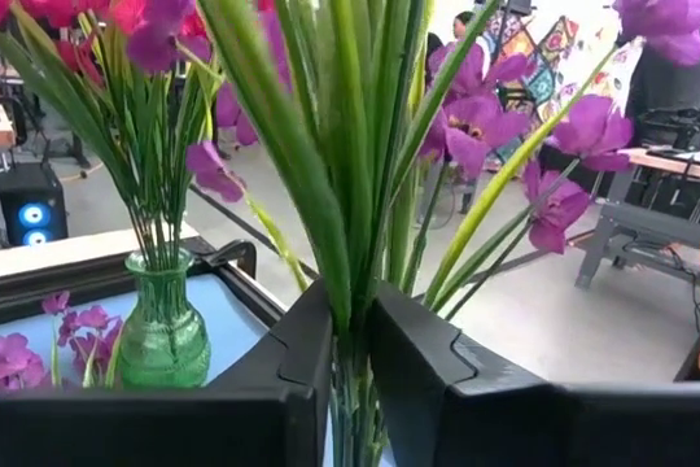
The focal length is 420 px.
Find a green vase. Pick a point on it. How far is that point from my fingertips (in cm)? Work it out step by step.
Where the fingertips would meet: at (358, 300), depth ≈ 10.9 cm
Green vase: at (166, 345), depth ≈ 32.0 cm
Ahead = object depth − fingertip depth = 32.0 − 10.9 = 21.1 cm
Right of the fingertips ≈ -12.6 cm
Down from the fingertips ≈ 7.1 cm
Distance = √(ahead² + right² + down²) = √(21.1² + (-12.6)² + 7.1²) = 25.6 cm
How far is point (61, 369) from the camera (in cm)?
36.9
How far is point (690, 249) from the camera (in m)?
2.477
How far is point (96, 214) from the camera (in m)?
2.631
